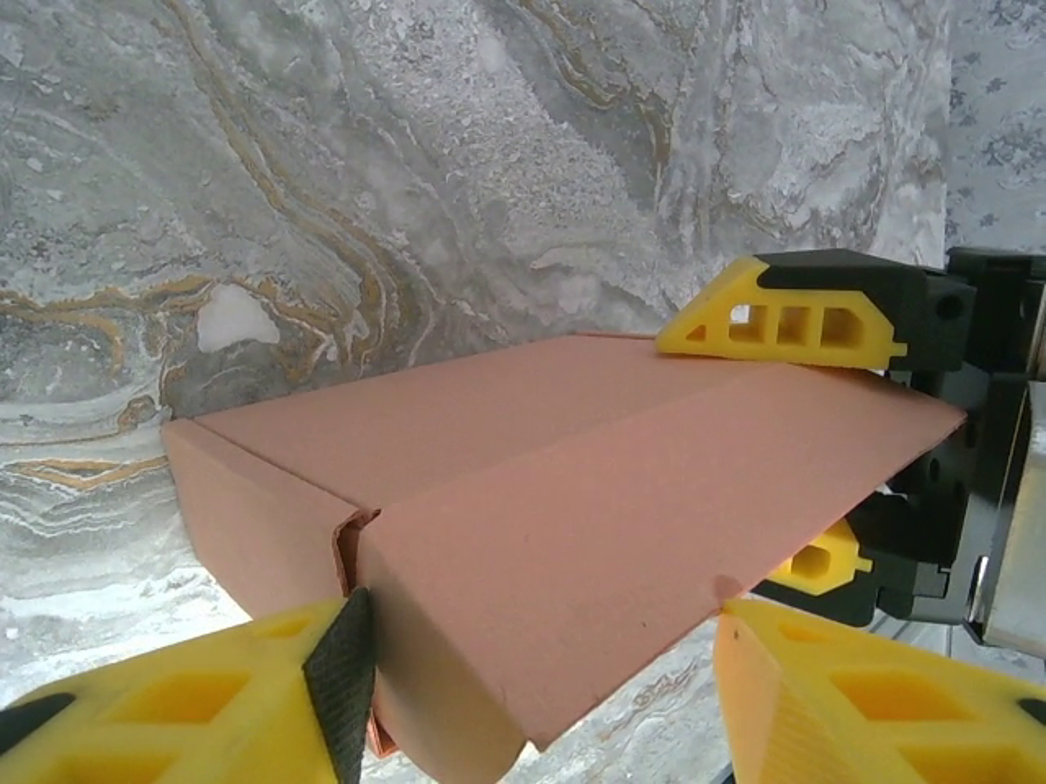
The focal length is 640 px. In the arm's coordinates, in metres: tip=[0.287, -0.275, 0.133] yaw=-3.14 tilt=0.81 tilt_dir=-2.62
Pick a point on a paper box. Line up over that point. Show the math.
Paper box: pixel (576, 490)
Spot straight below the gripper: (540, 634)
Offset right in the image ≈ 0.015 m
Offset up in the image ≈ 0.017 m
Image right, in the arm's axes = (cos(yaw), sin(yaw)) = (cos(-3.14), sin(-3.14)) = (-1.000, -0.002)
Image up, in the arm's axes = (-sin(yaw), cos(yaw)) = (0.002, -1.000)
Move = offset right × image right + offset up × image up = 0.015 × (-1.000, -0.002) + 0.017 × (0.002, -1.000) = (-0.015, -0.017) m
New position = tip + move = (0.287, -0.275) + (-0.015, -0.017) = (0.272, -0.292) m
Distance to move = √((-0.015)² + (-0.017)²) = 0.023 m
Lined up before moving (within 0.02 m)? 0.023 ≥ 0.02, so no
